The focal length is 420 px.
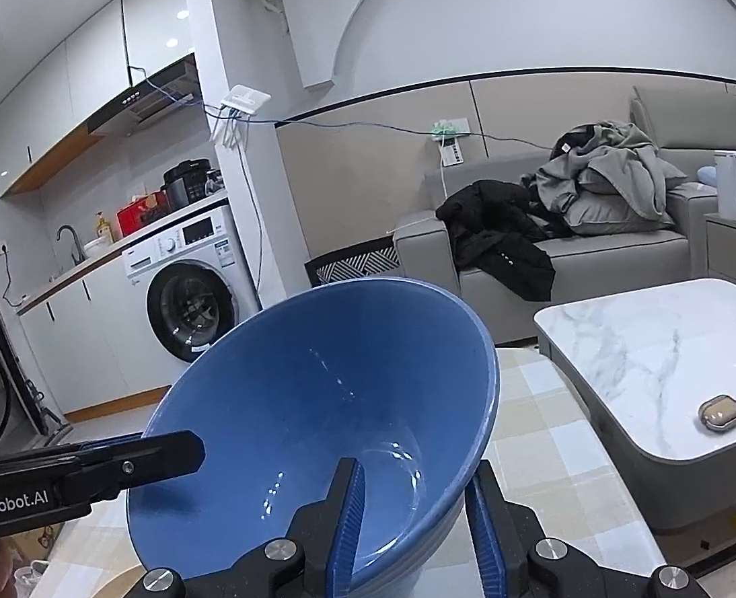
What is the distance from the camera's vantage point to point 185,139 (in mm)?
2348

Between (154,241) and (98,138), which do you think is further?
(98,138)

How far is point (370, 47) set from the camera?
6.994 ft

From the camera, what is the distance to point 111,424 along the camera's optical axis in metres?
2.21

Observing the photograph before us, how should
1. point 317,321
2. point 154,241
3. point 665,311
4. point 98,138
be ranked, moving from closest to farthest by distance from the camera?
point 317,321
point 665,311
point 154,241
point 98,138

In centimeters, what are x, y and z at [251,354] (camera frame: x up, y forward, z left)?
(-3.1, 23.6, 6.9)

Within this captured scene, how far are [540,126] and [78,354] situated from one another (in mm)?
3198

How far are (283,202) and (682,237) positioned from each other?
6.598 ft

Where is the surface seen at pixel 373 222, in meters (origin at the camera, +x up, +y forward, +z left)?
(0.453, 2.407, -0.024)

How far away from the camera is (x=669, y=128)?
6.075 feet

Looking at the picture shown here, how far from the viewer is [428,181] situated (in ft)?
7.29

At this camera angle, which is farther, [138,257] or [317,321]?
[138,257]

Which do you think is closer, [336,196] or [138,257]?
[138,257]

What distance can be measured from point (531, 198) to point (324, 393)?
1896 mm

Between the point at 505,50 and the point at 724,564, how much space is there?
8.401 ft

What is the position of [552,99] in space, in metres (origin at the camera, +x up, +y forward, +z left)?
(1.226, 2.053, -1.026)

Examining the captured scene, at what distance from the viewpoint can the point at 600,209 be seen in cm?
160.4

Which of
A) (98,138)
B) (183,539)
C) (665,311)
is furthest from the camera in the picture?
(98,138)

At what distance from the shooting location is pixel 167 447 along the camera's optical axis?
16.0 centimetres

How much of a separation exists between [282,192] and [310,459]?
7.158 feet

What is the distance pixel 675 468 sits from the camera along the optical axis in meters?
0.40

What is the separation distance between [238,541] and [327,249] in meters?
2.37

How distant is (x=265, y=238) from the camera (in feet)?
6.21
